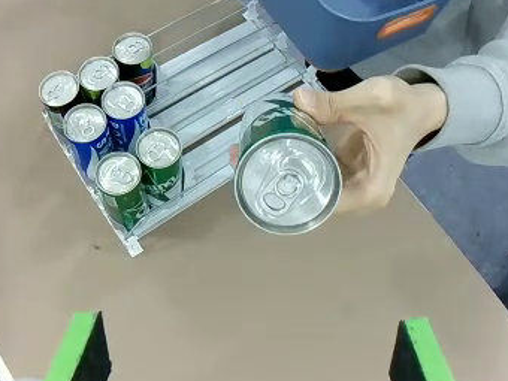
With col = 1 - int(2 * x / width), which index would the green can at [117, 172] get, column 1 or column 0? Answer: column 1
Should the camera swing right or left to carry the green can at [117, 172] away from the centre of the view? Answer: right
